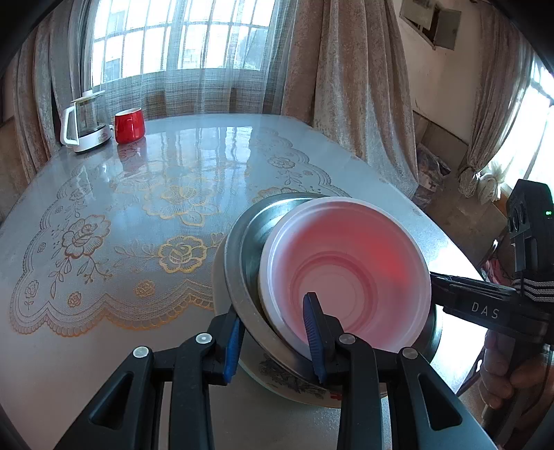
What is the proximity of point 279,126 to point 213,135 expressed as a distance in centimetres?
25.8

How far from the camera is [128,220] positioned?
0.784 ft

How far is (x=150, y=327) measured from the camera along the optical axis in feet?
0.504

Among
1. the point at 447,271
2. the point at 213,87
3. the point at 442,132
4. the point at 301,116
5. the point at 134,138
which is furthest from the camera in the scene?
the point at 442,132

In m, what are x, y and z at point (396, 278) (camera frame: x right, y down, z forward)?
(0.093, 0.029, 0.142)

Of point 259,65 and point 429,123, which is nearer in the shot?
point 259,65

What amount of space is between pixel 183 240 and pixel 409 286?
9.18 inches

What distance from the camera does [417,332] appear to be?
0.105m

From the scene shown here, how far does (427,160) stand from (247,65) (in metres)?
1.731

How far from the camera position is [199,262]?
0.708 ft

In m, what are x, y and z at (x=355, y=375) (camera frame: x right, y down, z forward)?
(0.026, 0.043, 0.055)

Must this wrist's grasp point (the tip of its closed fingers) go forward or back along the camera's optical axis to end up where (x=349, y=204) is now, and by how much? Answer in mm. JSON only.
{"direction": "forward", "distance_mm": 20}

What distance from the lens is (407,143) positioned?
3.528 ft

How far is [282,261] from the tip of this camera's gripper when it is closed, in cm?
2.3

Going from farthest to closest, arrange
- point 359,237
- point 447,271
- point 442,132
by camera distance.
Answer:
1. point 442,132
2. point 447,271
3. point 359,237

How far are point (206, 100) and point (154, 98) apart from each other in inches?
10.81

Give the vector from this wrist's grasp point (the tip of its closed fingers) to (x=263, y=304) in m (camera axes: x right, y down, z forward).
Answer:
(-0.006, -0.003, -0.027)

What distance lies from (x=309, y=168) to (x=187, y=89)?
0.801m

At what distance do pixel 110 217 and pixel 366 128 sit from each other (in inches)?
42.19

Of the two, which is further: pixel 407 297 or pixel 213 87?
pixel 213 87

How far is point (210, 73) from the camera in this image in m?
0.728

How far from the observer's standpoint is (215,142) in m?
0.464

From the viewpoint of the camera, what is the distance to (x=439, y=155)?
152.7 cm

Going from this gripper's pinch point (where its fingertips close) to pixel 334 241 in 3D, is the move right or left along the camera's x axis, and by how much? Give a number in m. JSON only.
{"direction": "right", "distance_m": 0.046}

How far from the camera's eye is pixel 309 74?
0.764 metres

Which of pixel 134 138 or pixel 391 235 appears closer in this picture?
pixel 391 235

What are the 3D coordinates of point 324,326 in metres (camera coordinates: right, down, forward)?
(0.021, 0.037, 0.084)
